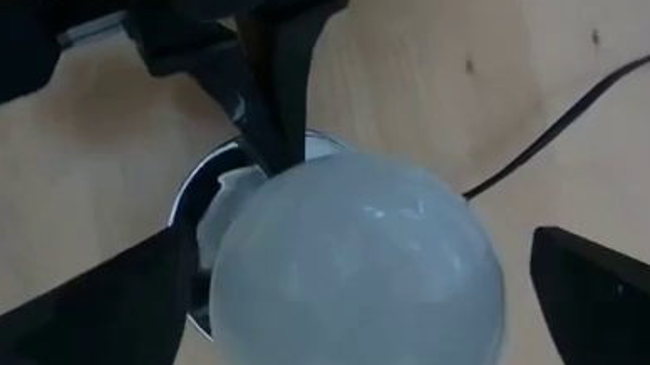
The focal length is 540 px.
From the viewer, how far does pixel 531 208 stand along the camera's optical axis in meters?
0.266

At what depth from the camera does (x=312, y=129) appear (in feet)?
0.803

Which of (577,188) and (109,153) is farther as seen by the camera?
(577,188)

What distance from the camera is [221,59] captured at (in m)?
0.170

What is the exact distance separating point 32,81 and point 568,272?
14.1cm

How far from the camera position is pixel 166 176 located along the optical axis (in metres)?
0.232

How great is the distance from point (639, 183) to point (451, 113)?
10.6 centimetres

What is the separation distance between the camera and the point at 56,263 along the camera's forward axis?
0.223m

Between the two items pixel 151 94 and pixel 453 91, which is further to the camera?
pixel 453 91

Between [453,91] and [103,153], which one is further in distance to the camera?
[453,91]

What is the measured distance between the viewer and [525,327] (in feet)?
0.868

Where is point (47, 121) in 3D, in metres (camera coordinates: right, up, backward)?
(-0.116, 0.026, -0.223)

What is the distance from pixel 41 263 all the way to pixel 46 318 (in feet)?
0.577

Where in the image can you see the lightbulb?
(359, 290)

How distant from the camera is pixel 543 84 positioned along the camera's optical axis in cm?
26.9

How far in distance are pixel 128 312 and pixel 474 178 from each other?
209 mm

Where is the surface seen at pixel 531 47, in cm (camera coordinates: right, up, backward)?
(10.2, 6.7, -26.8)

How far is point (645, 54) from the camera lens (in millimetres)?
281
